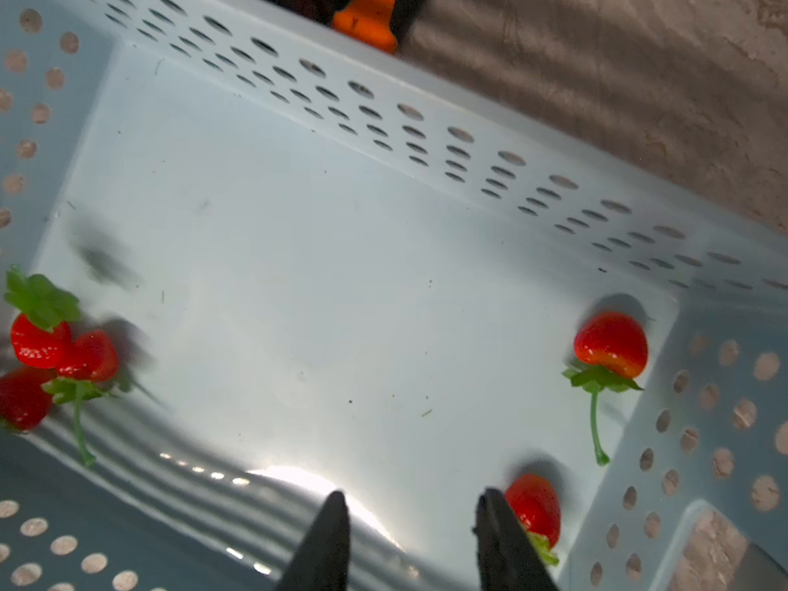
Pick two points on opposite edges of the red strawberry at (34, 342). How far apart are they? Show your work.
Actual size ≈ 2.5 cm
Opposite edges: (10, 338), (69, 348)
Size in pixels = √((69 - 10)² + (348 - 338)²) = 60 px
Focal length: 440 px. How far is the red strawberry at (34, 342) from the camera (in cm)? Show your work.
Distance from the camera = focal length · actual size / size in pixels = 440 · 2.5 / 60 = 18.3 cm
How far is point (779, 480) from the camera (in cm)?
10.6
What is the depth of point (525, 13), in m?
0.19
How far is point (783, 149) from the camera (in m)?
0.18
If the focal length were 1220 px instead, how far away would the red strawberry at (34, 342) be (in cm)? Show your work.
Distance from the camera = focal length · actual size / size in pixels = 1220 · 2.5 / 60 = 50.8 cm
